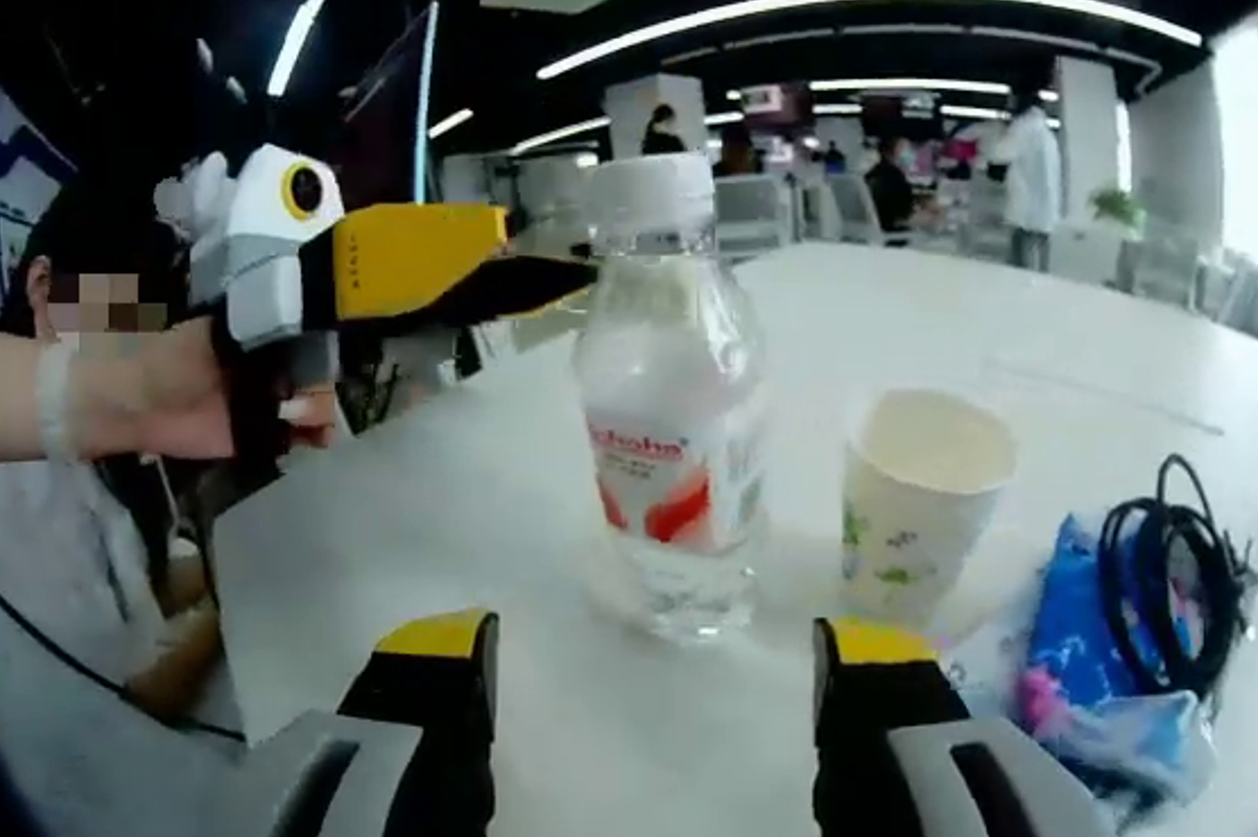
Question: If the robot exchanged the positions of the bottle at x=666, y=354 and the white paper cup, would the bottle at x=666, y=354 appear on the left or right of the white paper cup?
Answer: right

Question: If the camera turned toward the white paper cup and badly overshot, from which edge of the view would the white paper cup leave, left or right?
Answer: left

